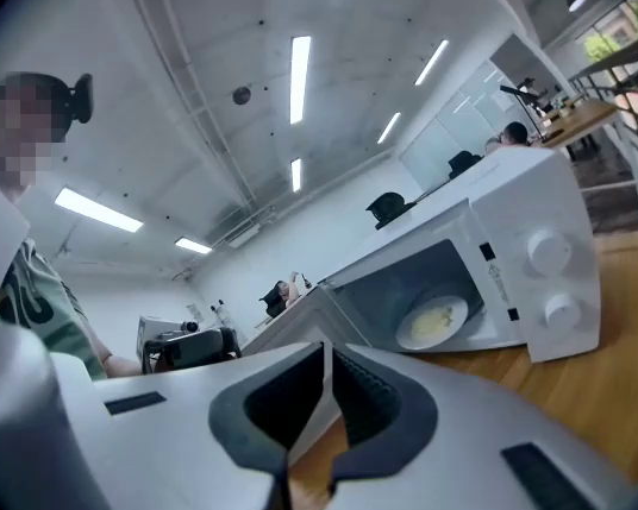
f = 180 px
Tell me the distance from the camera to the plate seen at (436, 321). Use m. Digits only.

0.30

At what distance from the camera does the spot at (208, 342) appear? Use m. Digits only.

0.17

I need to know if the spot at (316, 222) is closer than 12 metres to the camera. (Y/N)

Y

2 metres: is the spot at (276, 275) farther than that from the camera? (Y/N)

Y

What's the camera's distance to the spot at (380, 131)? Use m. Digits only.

5.10

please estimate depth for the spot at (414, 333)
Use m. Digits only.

0.32

